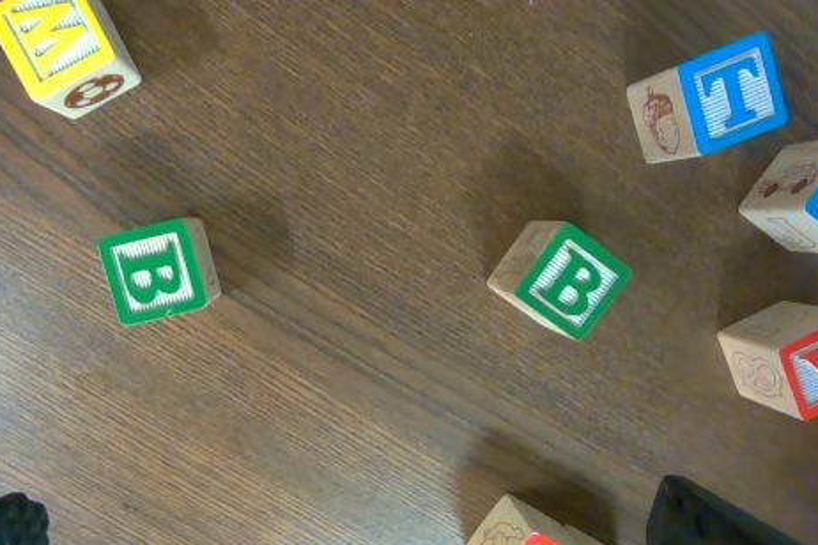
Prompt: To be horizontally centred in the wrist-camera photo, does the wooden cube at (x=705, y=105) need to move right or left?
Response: Left

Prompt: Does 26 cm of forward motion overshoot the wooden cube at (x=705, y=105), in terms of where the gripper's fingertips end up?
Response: Yep

